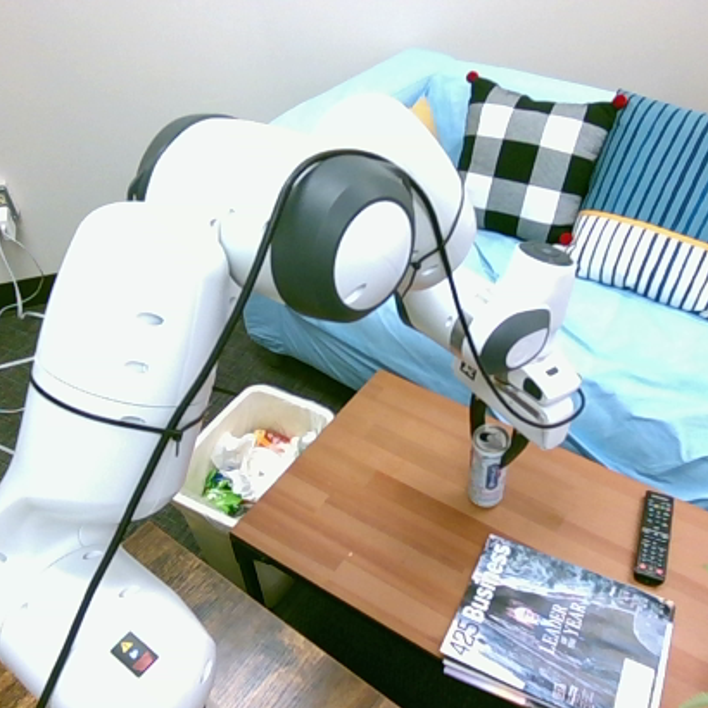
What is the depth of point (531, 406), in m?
0.91
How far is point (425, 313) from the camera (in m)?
0.82
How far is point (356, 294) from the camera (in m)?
0.42
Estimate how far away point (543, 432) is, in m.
0.90
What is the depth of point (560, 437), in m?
0.91
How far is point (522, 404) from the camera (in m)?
0.92
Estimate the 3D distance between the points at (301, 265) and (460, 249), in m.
0.22
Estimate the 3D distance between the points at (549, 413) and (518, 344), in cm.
13.7
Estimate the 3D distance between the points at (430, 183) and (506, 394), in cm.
47.7
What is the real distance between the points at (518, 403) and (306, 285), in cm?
56.9
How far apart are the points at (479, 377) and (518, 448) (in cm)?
11.5
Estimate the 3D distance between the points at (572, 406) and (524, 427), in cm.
7.2
